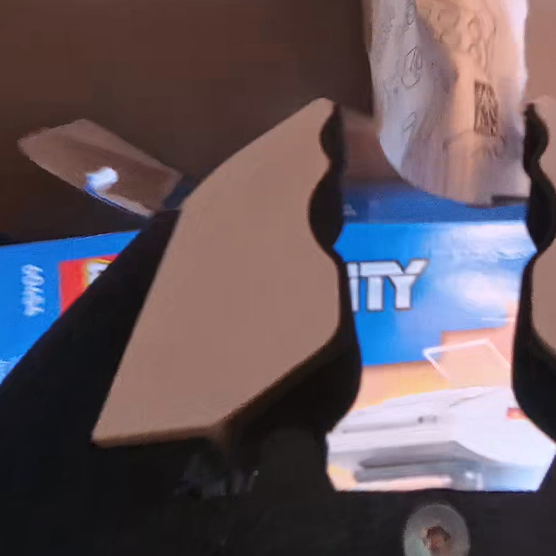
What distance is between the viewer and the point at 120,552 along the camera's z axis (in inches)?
2.41

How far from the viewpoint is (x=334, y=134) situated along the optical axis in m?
0.114

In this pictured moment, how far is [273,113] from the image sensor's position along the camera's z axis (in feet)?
0.815

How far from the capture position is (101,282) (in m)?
0.092

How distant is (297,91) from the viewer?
24.5 cm

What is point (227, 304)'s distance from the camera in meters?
0.084

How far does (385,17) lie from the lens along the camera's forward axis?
5.86 inches

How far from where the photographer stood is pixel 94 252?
0.592 ft

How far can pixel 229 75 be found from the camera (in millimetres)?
243
